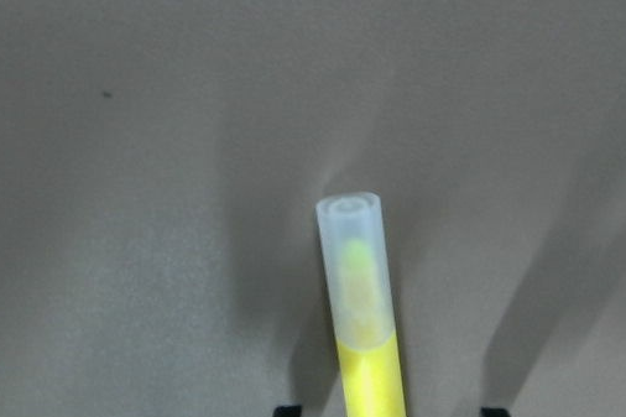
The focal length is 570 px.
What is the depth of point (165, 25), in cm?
13.4
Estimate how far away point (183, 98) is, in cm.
13.9
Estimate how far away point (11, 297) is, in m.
0.150
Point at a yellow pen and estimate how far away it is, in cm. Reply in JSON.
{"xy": [360, 328], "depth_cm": 14.2}
